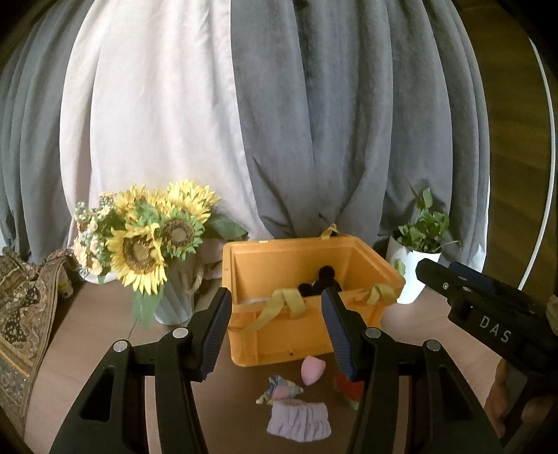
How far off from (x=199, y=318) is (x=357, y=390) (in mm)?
271

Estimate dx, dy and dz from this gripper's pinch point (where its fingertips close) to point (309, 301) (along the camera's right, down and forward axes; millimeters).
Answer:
(42, 47, 133)

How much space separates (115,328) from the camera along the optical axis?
32.8cm

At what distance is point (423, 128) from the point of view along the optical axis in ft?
1.23

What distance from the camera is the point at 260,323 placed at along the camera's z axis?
25.3cm

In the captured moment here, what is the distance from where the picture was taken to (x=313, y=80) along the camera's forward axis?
35.0cm

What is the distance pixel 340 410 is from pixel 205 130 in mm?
529

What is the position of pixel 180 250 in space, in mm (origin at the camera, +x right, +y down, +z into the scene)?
(-124, 18, 258)

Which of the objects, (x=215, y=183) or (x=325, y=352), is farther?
(x=215, y=183)

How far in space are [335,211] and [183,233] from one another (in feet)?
1.20

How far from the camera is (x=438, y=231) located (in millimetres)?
362

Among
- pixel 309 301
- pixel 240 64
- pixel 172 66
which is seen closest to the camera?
pixel 309 301

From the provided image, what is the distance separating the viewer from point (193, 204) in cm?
33.7

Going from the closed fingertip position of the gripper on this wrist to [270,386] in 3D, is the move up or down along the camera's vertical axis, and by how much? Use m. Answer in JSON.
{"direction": "down", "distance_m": 0.171}

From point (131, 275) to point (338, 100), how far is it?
0.50m

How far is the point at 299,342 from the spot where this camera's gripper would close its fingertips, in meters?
0.23

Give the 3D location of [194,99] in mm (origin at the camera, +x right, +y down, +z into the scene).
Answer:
(-157, -264, 327)

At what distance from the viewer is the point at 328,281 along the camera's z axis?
43.6 cm

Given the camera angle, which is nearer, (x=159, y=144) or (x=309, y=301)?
(x=309, y=301)

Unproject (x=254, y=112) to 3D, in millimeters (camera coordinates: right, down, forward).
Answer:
(-47, -262, 398)

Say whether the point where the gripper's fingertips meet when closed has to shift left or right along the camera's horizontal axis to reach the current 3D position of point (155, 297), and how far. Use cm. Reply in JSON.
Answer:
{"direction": "left", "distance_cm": 16.1}

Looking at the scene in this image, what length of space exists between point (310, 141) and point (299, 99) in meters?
0.09

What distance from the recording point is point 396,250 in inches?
16.55

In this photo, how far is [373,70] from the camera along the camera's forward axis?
31.8cm

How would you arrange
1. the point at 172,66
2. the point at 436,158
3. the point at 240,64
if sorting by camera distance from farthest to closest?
1. the point at 436,158
2. the point at 240,64
3. the point at 172,66

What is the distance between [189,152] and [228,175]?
0.318ft
